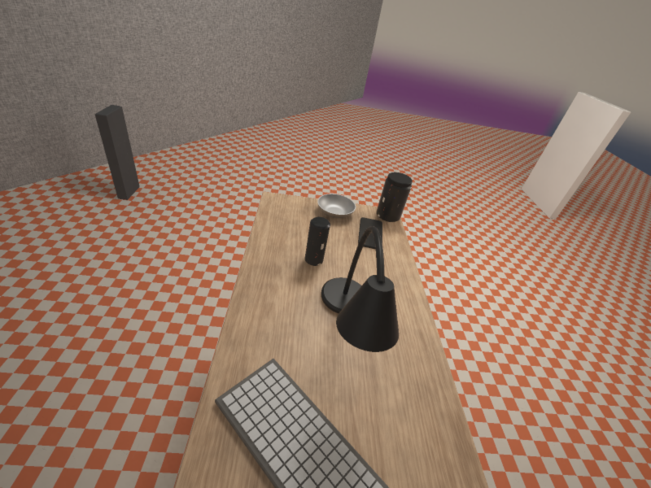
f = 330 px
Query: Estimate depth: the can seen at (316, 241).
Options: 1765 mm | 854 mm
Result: 854 mm
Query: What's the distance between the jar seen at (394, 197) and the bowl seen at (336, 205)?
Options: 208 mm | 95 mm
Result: 208 mm
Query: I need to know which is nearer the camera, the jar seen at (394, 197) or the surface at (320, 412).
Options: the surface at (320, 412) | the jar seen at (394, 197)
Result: the surface at (320, 412)
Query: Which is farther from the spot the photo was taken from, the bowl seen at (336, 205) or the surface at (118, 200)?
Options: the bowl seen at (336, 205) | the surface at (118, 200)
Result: the surface at (118, 200)
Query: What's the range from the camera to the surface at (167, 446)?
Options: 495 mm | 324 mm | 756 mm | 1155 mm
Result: 1155 mm
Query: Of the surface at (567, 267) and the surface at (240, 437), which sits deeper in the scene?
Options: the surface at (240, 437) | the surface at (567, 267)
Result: the surface at (567, 267)
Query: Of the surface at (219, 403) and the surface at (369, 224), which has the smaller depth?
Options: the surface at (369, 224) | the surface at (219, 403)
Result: the surface at (219, 403)
